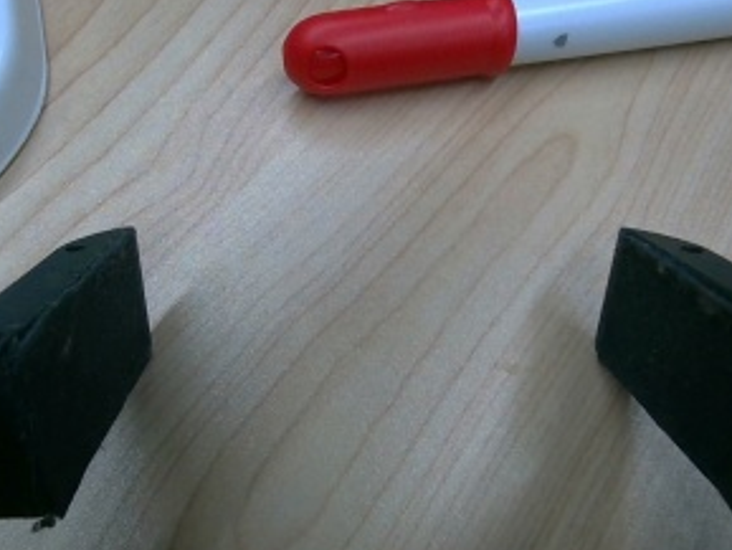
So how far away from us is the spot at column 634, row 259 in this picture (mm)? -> approx. 80 mm
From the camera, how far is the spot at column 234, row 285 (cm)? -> approx. 10.3 cm
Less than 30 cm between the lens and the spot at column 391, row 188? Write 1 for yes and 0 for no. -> 1
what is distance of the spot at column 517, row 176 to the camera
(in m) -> approx. 0.116 m
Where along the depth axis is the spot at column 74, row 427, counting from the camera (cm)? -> approx. 6.2 cm
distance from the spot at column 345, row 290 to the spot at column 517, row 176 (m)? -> approx. 0.044 m
